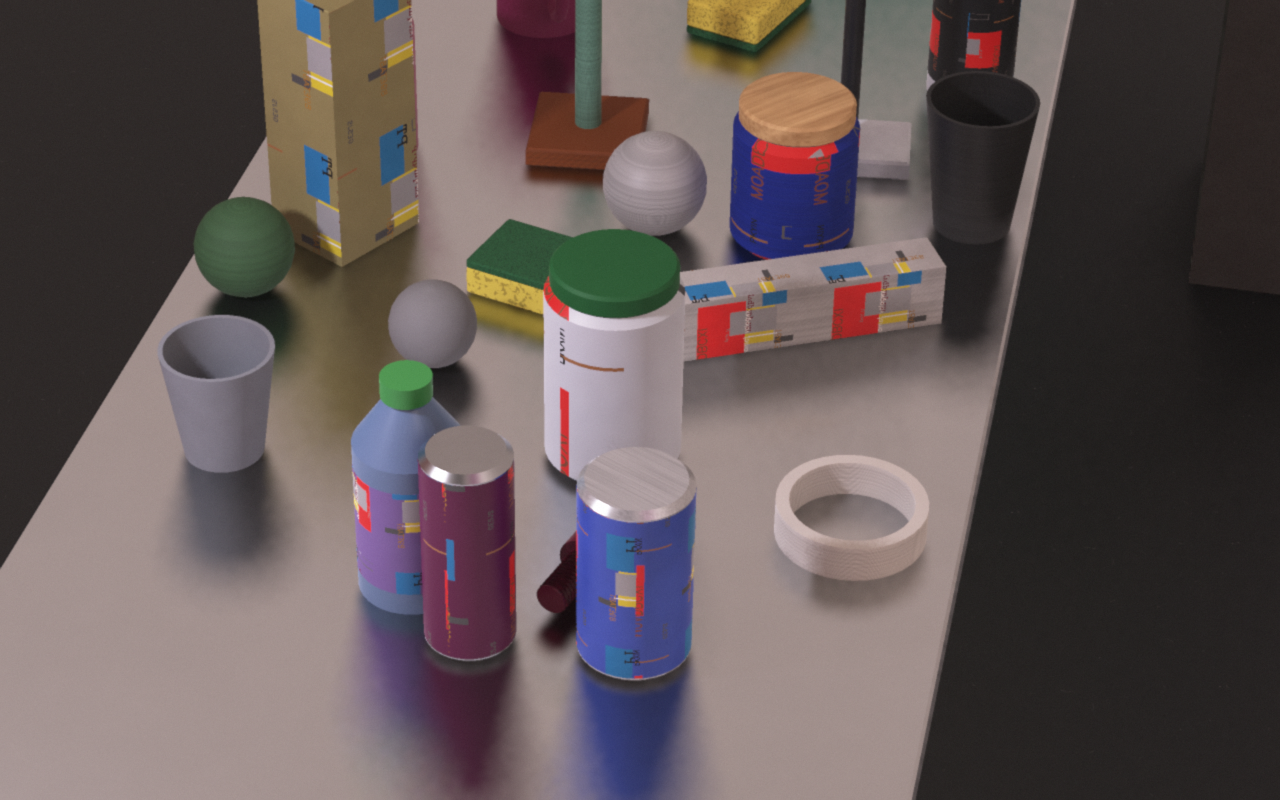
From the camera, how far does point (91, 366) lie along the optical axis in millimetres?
3246

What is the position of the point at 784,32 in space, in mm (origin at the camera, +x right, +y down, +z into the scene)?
(111, -283, 2310)

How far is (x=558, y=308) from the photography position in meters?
1.779

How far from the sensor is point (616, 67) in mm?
2262

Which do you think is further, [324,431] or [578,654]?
[324,431]

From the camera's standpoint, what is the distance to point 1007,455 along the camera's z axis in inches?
123.61

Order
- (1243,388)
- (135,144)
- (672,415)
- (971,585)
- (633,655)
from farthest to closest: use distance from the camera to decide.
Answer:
1. (135,144)
2. (1243,388)
3. (971,585)
4. (672,415)
5. (633,655)

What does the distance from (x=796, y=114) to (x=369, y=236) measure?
0.303 m

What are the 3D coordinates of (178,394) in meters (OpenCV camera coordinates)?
(-0.279, -0.003, 1.812)

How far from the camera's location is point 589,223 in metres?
2.085

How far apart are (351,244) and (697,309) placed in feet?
0.850

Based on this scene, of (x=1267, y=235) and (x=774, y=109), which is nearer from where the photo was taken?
(x=774, y=109)

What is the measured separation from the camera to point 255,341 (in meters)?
1.848

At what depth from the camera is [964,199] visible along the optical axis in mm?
2046

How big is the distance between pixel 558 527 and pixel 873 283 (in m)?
0.292

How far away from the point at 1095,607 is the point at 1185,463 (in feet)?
0.874

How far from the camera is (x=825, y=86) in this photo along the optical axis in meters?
2.028
